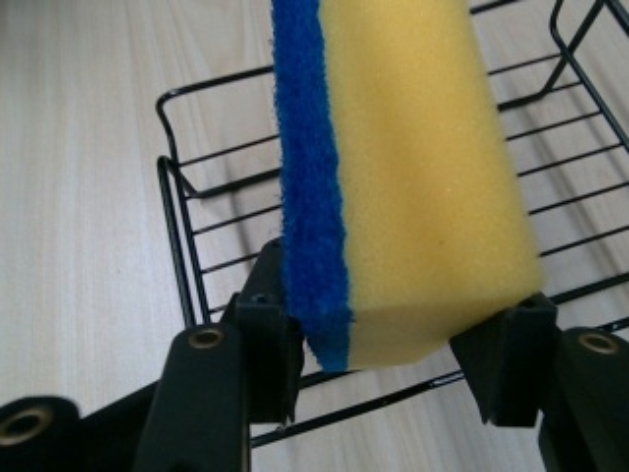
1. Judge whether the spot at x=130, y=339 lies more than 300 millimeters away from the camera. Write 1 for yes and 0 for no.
0
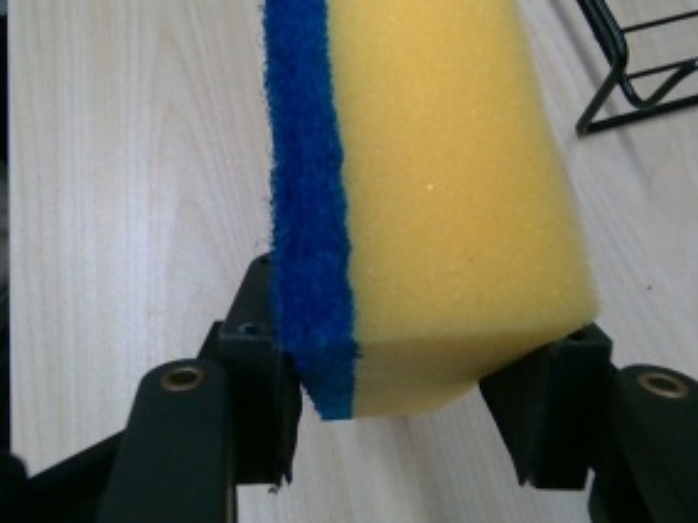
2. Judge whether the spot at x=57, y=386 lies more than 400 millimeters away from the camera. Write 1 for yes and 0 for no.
0
